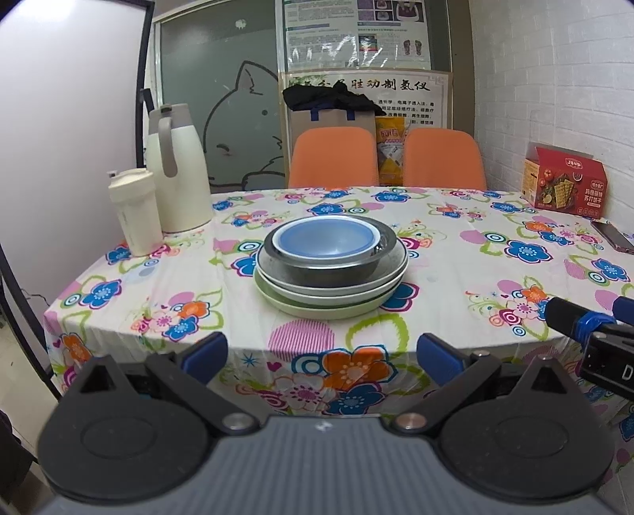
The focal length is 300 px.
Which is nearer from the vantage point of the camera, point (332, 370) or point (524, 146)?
point (332, 370)

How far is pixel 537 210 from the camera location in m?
0.576

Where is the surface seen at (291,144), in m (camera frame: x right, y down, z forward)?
(-0.189, -0.616, 1.434)

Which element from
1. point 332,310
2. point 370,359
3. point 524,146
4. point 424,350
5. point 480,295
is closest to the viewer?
point 424,350

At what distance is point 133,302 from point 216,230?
9.41 inches

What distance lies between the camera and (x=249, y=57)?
135.5 centimetres

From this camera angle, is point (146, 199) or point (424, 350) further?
point (146, 199)

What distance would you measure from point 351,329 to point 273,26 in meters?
1.731

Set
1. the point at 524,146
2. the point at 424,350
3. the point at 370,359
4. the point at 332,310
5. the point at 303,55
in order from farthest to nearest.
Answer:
the point at 303,55
the point at 524,146
the point at 332,310
the point at 370,359
the point at 424,350

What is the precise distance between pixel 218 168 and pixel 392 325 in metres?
1.744

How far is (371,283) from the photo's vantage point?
0.271m

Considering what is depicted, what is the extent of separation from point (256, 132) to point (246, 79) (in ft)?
1.121

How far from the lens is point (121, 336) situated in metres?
0.274

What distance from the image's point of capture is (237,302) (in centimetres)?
32.3

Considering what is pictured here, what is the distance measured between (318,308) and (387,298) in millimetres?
75

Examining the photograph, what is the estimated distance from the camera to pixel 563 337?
229 millimetres

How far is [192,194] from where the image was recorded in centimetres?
52.6

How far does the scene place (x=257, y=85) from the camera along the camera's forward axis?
4.737ft

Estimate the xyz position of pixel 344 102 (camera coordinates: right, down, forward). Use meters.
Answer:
(0.084, -0.776, 1.271)

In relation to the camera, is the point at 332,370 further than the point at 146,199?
No

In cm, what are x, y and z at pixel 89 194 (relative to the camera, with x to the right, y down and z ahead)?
(-57.6, -16.7, 52.7)

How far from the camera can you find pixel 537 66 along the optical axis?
2.251 feet

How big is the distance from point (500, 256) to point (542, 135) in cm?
78.9
